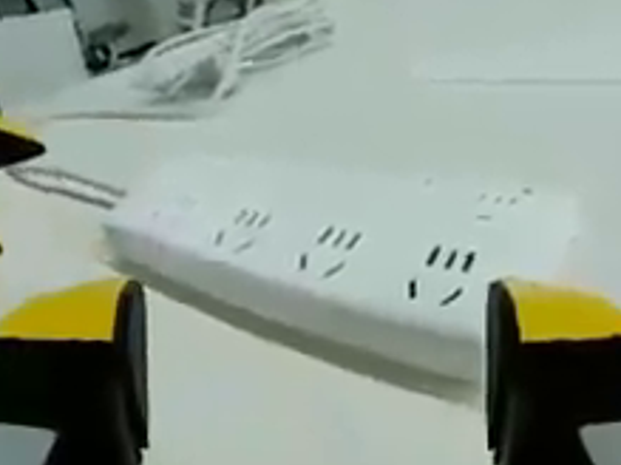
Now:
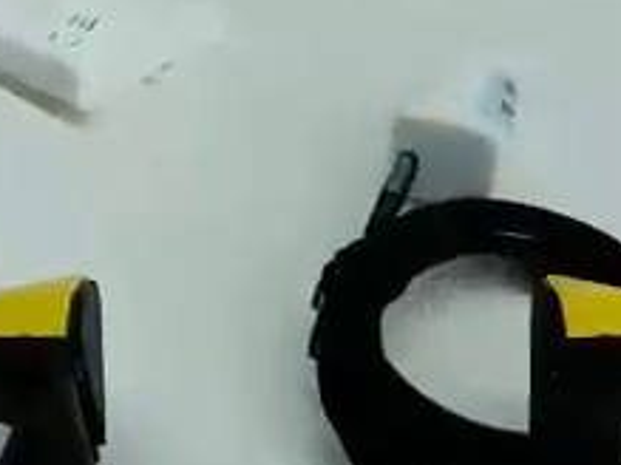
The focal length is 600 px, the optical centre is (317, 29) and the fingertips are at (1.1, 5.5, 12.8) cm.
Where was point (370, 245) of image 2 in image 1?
out of view
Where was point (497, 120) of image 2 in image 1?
out of view
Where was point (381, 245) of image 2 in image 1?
out of view
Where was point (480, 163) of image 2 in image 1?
out of view
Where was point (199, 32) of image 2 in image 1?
[556, 225]
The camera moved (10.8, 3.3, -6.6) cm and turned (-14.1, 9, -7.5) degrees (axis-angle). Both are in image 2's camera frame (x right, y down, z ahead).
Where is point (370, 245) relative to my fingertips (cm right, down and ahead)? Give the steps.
Match in image 1: out of view, so can't triangulate
Depth by eye ≈ 14.3 cm
Right of the camera ≈ 1.3 cm
Down from the camera ≈ 5.4 cm
Offset = (right, down, depth) - fingertips = (1.3, 5.4, 14.3) - (1.1, 5.5, 12.8) = (0.2, -0.1, 1.5) cm
Between the fingers? no
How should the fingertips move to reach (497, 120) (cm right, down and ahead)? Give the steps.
Match in image 1: out of view, so can't triangulate
Depth by eye ≈ 17.4 cm
Right of the camera ≈ 5.4 cm
Down from the camera ≈ 2.7 cm
Offset = (right, down, depth) - fingertips = (5.4, 2.7, 17.4) - (1.1, 5.5, 12.8) = (4.3, -2.8, 4.6) cm
Between the fingers? no
